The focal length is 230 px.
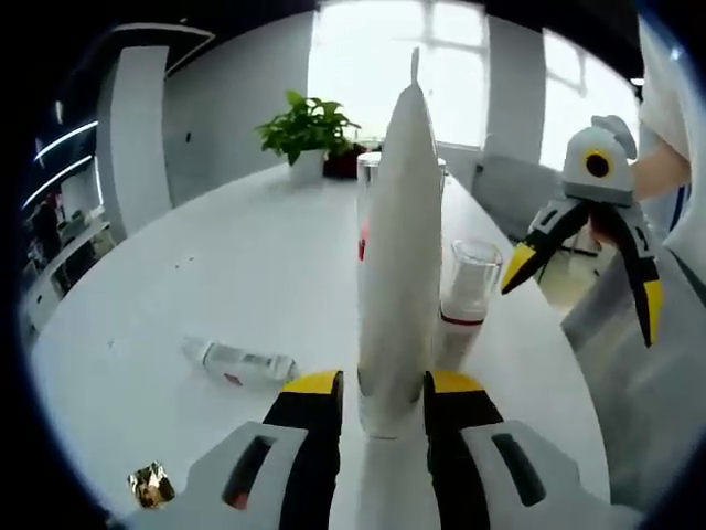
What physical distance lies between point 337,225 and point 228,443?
432mm

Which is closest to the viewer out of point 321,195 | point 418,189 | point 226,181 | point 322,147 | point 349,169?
point 418,189

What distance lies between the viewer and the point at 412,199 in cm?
6.5

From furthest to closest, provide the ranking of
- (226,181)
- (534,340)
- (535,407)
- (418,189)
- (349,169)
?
(226,181)
(349,169)
(534,340)
(535,407)
(418,189)

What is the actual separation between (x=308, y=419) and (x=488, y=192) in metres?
1.978

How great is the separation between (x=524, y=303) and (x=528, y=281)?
0.063m

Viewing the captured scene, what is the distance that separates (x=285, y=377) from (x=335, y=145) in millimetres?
874

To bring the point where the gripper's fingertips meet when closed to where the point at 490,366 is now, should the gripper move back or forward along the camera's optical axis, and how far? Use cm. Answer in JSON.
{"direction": "forward", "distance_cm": 6.5}

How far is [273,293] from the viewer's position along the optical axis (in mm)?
274

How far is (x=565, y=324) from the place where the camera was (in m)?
0.219

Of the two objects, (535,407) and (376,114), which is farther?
(376,114)

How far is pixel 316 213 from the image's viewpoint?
20.37 inches

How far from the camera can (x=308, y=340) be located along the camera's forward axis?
216 millimetres

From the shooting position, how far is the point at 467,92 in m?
1.575

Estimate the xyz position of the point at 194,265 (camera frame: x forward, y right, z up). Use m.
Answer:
(0.323, -0.319, 0.012)

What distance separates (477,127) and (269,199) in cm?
206.9

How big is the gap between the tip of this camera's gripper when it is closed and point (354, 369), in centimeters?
7.6

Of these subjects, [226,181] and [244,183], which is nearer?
[244,183]

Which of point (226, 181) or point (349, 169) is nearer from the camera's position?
point (349, 169)

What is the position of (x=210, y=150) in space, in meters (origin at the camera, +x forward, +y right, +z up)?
(1.919, -1.902, 1.398)

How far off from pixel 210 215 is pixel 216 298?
448 mm

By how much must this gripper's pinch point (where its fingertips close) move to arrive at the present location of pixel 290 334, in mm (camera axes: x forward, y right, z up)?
(96, -83, -12)

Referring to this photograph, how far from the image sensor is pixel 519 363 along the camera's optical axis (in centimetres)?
18.7

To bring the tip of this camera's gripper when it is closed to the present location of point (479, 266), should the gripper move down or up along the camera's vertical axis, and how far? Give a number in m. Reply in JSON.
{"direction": "up", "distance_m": 0.053}

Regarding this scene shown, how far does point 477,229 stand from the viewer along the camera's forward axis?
1.520 feet

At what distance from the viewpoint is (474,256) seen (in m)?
0.115

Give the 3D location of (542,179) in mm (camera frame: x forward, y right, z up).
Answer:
(1543, 1462, 811)
